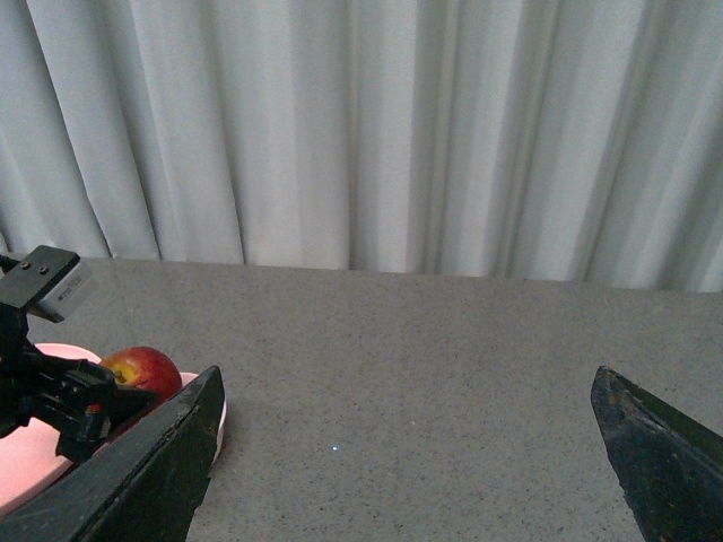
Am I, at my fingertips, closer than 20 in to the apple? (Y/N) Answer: Y
